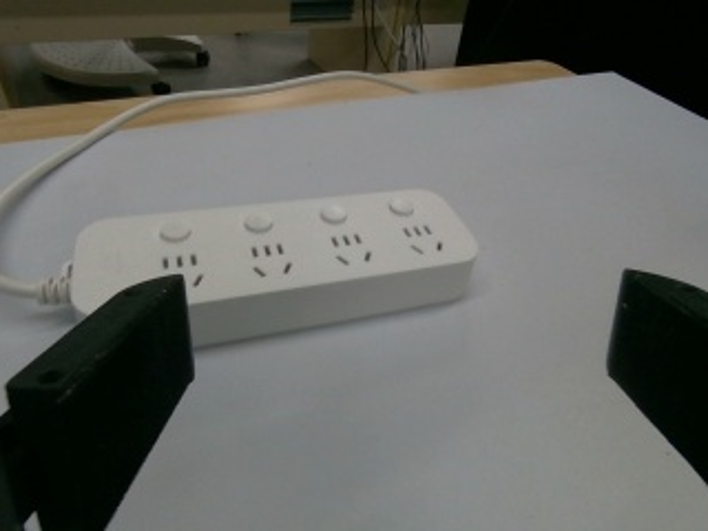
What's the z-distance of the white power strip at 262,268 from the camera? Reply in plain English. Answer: Maybe 23.1 cm.
